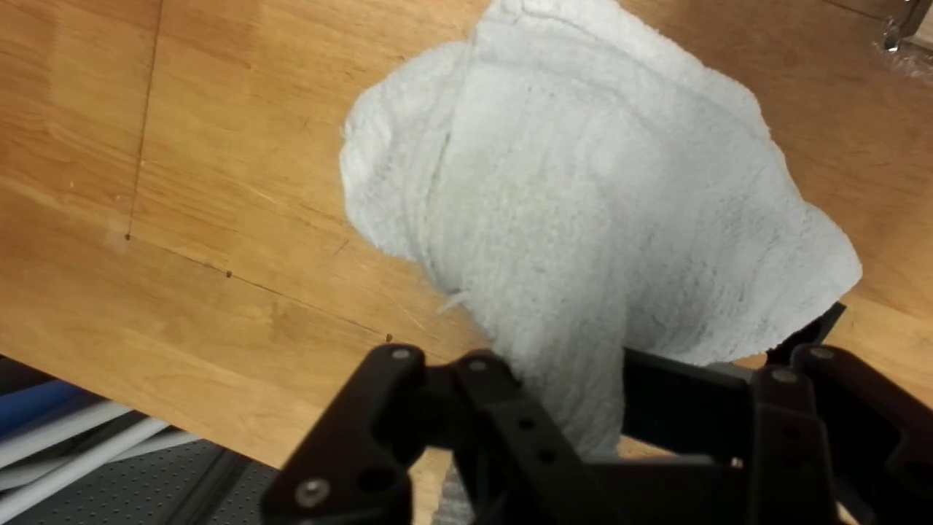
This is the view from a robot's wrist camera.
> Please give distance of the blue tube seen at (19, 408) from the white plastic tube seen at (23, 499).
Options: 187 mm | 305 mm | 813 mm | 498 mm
305 mm
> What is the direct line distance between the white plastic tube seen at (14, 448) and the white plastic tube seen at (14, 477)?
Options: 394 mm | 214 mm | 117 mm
117 mm
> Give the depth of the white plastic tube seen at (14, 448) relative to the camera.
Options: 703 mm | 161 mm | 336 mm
703 mm
